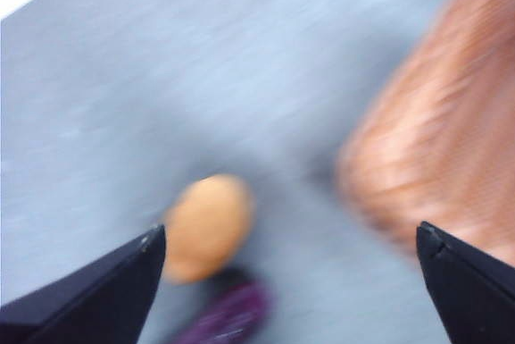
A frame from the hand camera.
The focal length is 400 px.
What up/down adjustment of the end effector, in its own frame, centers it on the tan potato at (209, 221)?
The gripper should go 0.095m down.

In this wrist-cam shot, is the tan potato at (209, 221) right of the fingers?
no

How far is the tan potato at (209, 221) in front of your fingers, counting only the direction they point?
The tan potato at (209, 221): 0.177m.

